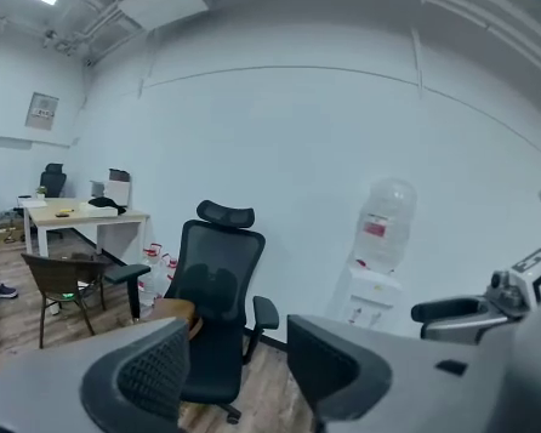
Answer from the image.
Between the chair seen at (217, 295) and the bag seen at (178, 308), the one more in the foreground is the bag.
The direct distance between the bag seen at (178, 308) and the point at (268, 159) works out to 111 cm.
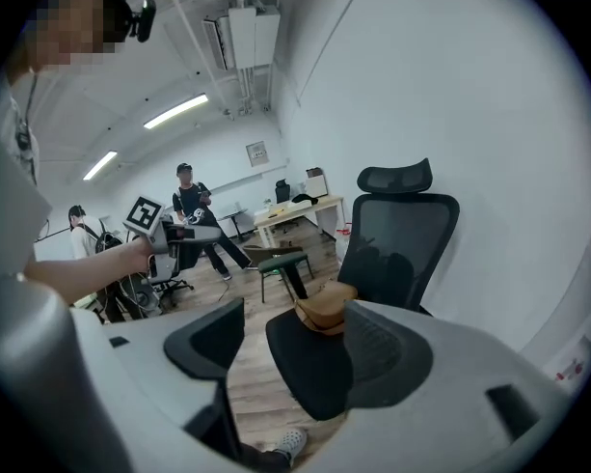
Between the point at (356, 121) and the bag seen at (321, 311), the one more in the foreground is the bag seen at (321, 311).
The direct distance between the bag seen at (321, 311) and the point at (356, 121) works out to 130 cm.
